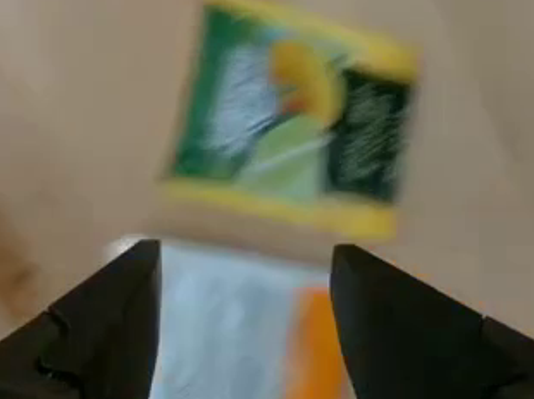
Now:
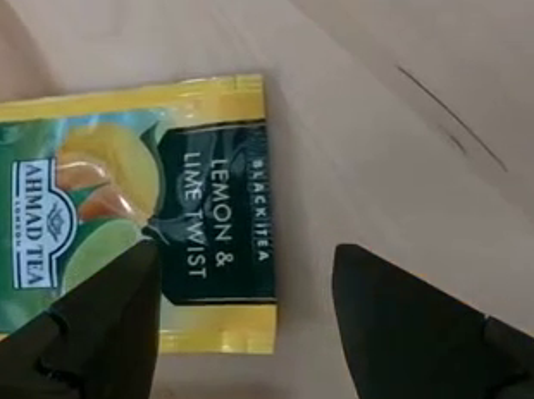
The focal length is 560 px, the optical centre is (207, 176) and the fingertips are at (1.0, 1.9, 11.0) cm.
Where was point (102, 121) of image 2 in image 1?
[305, 40]
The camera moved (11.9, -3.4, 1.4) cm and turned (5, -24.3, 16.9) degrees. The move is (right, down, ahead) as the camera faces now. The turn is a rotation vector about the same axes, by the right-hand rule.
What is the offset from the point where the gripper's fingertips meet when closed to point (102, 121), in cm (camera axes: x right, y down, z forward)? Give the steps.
Match in image 1: (305, 40)
Lens distortion: small
Without the rotation = (305, 40) rotated by (-5, 24.3, -16.9) degrees = (531, 8)
Shift in x = 531 - 102 = 429 px
Pixels from centre = 531 - 207 = 324 px
Depth = (focal length * move right - pixels from centre * move ahead) / shift = (560 * 11.9 - 324 * 1.4) / 429 = (6664 - 453.6) / 429 = 6210.4 / 429 = 14.5 cm
Right of the camera = (x - centre x) * depth / focal length = (102 - 207) * 14.5 / 560 = -2.7 cm
Down from the camera = (y - centre y) * depth / focal length = (121 - 176) * 14.5 / 560 = -1.4 cm
From the fingertips = (right, down, depth) - fingertips = (-2.7, -1.4, 14.5) - (1.0, 1.9, 11.0) = (-3.7, -3.3, 3.5) cm
Between the fingers? no
